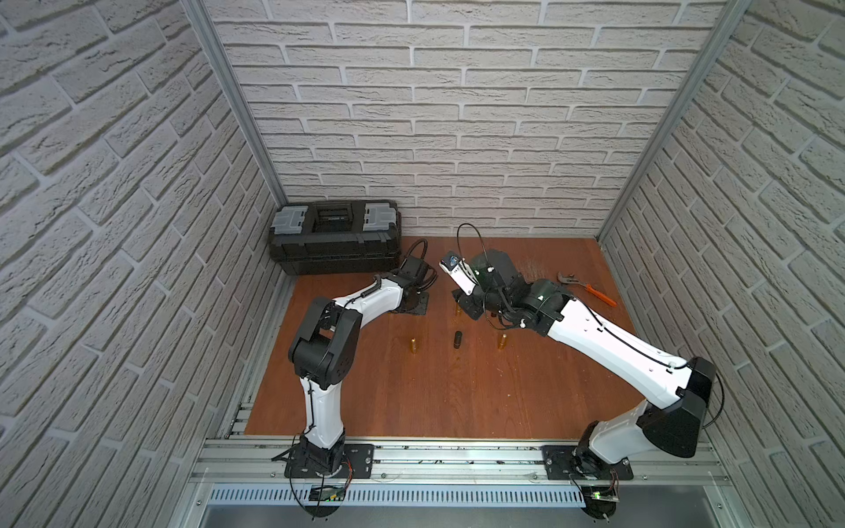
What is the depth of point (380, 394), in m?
0.85
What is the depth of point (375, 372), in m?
0.90
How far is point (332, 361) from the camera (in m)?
0.51
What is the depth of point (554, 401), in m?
0.85
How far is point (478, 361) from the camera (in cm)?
92.0
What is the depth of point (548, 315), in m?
0.48
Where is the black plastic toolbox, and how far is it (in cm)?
(339, 236), 98.2 cm
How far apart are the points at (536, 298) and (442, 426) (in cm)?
48.9
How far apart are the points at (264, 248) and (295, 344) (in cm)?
62.9
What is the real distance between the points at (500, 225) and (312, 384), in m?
0.91
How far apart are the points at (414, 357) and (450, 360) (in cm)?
10.5
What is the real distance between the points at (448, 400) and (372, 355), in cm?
25.1
